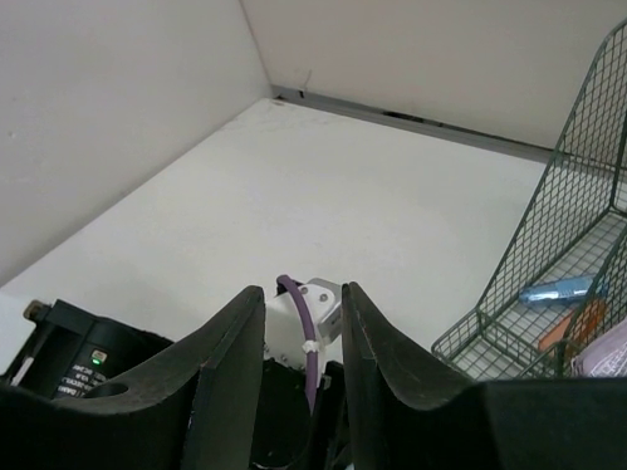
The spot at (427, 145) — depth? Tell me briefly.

Around 30.0 inches.

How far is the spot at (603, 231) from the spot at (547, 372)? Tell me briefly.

That's roughly 7.8 inches.

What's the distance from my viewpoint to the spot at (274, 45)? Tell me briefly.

Depth: 37.2 inches.

